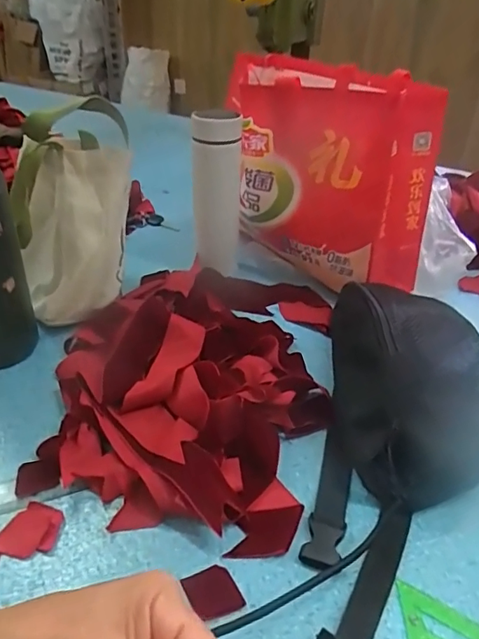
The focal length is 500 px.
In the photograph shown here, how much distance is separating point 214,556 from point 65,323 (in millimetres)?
327

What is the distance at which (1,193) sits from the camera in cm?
46.4

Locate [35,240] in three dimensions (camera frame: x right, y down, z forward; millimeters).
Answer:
(-269, -105, 654)

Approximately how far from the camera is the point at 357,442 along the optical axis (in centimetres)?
43.5

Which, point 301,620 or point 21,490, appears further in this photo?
point 21,490

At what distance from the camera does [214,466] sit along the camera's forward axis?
1.341 feet

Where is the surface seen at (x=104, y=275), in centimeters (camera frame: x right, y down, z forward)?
(-15.2, -4.9, 55.9)

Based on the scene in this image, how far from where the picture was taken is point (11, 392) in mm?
514

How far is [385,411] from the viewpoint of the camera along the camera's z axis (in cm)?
43.0

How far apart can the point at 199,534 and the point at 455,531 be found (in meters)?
0.20

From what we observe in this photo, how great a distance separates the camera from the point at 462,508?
0.42m

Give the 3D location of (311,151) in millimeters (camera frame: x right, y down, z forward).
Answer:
(85, -199, 590)

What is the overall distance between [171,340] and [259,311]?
0.17 metres

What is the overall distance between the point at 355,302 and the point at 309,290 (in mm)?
112

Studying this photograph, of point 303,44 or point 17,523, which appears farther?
point 303,44

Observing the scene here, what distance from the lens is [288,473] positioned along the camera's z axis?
1.461 feet

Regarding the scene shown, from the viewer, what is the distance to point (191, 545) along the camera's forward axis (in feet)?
1.27

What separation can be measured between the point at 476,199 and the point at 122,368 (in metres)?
0.61

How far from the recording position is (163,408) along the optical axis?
18.24 inches

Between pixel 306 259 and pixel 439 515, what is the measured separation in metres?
0.35

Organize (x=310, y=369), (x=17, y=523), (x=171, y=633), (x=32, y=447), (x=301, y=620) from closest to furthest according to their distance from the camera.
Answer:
(x=171, y=633)
(x=301, y=620)
(x=17, y=523)
(x=32, y=447)
(x=310, y=369)

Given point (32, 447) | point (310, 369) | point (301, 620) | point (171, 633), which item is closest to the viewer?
point (171, 633)

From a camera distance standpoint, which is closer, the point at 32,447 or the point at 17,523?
the point at 17,523
